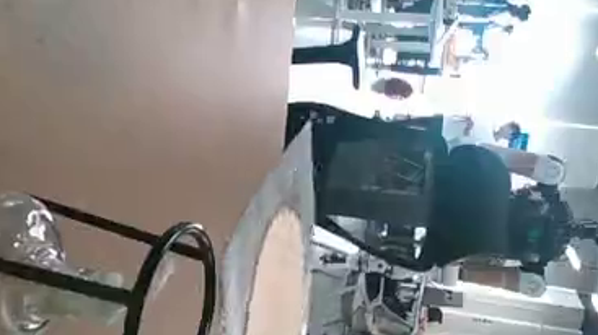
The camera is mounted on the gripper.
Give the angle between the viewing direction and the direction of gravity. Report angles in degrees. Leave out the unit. 76
